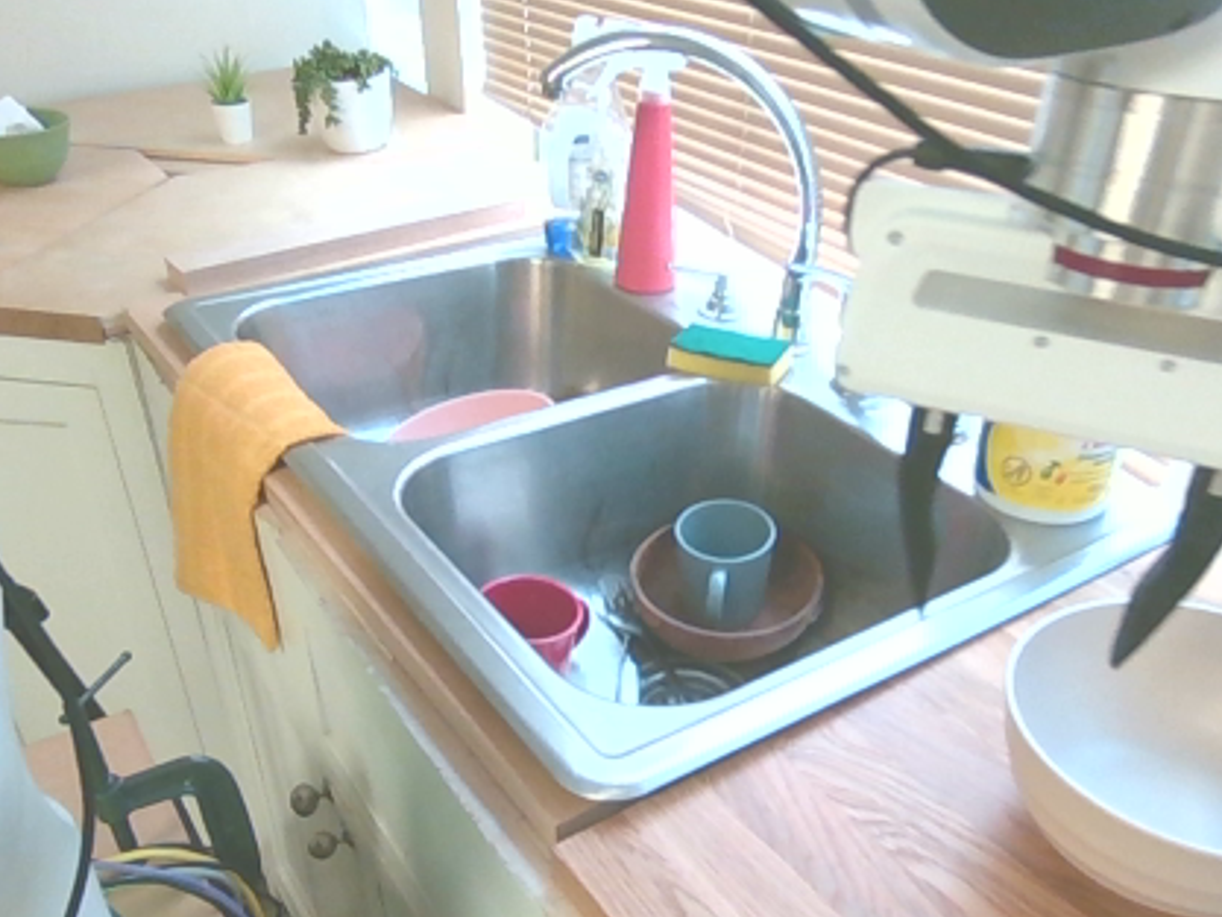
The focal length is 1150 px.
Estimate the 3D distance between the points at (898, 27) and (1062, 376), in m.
0.15
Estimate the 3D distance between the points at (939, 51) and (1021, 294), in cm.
11.2
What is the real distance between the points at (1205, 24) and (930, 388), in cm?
15.0
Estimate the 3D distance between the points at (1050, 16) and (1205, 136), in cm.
7.9
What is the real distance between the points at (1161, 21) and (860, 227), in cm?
13.7
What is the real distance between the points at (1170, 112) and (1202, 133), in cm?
1.2
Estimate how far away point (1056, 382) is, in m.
0.43
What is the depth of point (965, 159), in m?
0.42
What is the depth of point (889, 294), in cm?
44.0
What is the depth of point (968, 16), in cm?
31.5
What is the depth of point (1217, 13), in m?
0.34
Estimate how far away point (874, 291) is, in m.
0.44
